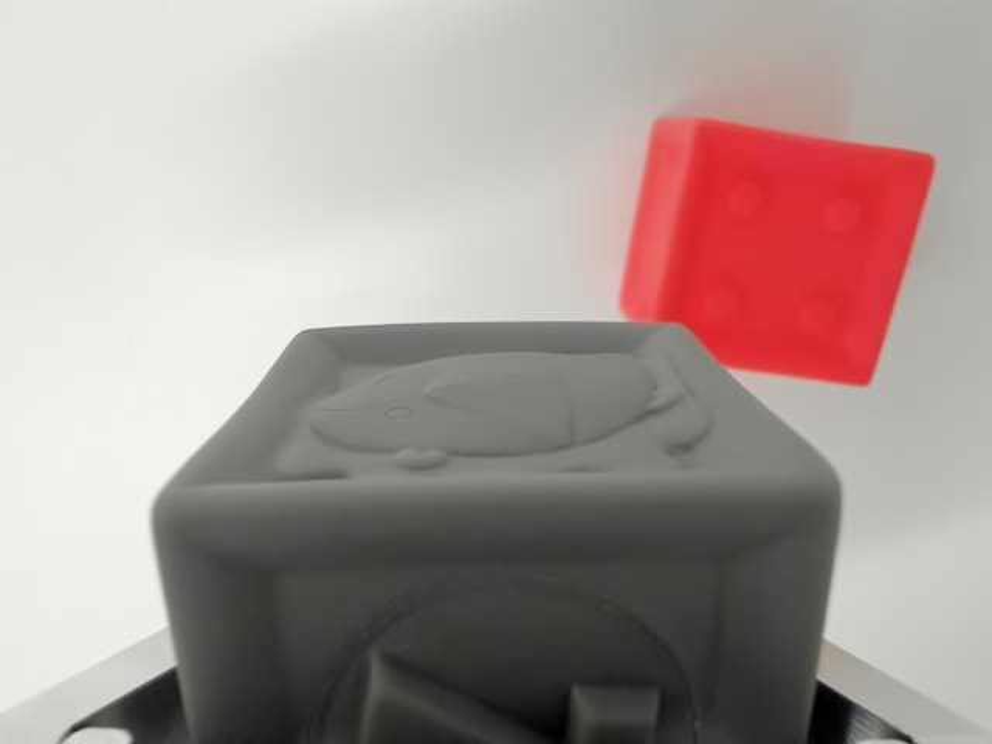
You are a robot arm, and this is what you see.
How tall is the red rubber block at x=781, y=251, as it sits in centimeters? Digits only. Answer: 5.3
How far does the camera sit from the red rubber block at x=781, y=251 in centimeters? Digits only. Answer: 18.0
